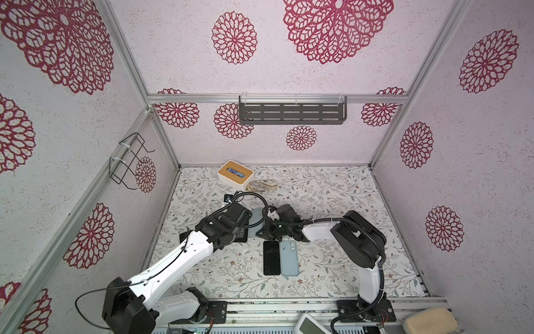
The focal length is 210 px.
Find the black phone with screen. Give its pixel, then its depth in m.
(272, 260), 0.871 m
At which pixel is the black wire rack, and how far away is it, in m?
(118, 168), 0.739 m
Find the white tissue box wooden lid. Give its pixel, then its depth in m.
(232, 174), 1.120 m
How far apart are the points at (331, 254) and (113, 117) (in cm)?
101.6
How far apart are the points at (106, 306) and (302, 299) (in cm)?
62.4
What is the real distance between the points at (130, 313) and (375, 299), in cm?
63.8
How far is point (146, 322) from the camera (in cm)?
41.9
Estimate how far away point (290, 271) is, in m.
0.851
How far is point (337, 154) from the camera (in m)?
1.245
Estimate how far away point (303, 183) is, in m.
1.156
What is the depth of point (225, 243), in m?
0.567
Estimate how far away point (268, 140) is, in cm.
115.6
